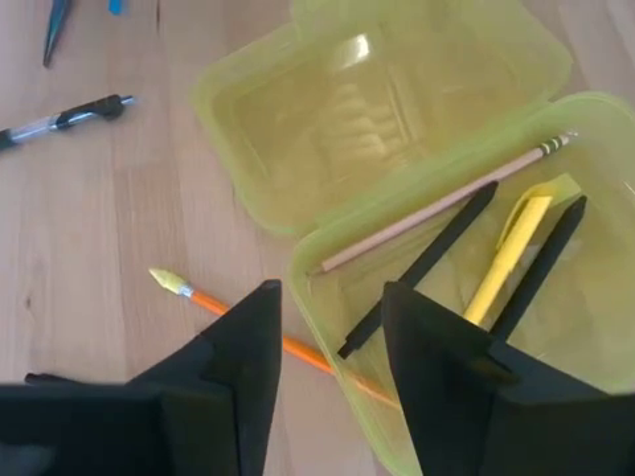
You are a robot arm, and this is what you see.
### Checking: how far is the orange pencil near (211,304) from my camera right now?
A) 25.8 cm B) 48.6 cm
A

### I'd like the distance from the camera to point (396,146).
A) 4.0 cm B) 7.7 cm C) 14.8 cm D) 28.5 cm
D

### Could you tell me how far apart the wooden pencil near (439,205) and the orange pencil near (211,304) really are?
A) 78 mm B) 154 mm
B

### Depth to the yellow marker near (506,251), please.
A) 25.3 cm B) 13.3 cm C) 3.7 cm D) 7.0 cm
A

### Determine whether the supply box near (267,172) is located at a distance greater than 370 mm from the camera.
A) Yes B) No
B

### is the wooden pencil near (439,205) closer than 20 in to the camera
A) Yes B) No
A

